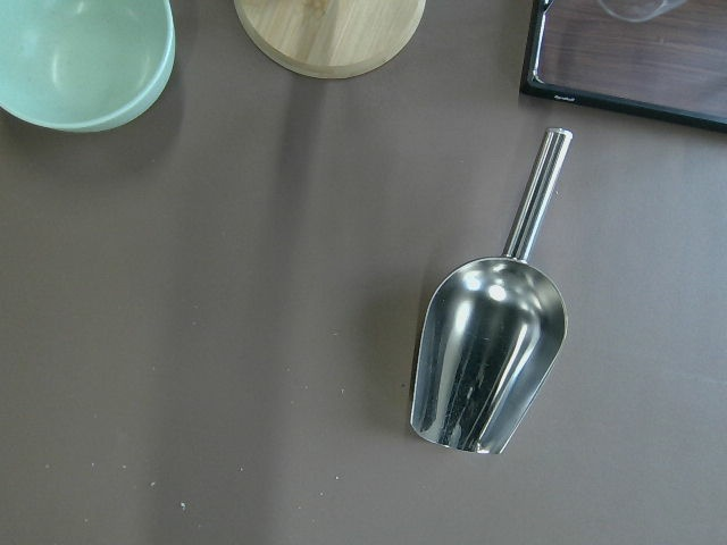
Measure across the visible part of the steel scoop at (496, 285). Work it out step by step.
Actual span ≈ 8.0 cm
Opposite edges: (459, 268), (565, 317)
Apparent span = sqrt((565 - 459)^2 + (317 - 268)^2) = 117 px
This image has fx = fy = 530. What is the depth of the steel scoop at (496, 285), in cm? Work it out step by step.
Depth = focal length * actual span / apparent span = 530 * 8.0 / 117 = 36.2 cm
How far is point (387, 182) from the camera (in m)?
0.405
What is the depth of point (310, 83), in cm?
40.7
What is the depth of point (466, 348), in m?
0.379
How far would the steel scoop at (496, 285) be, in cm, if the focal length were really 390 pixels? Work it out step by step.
Depth = focal length * actual span / apparent span = 390 * 8.0 / 117 = 26.7 cm
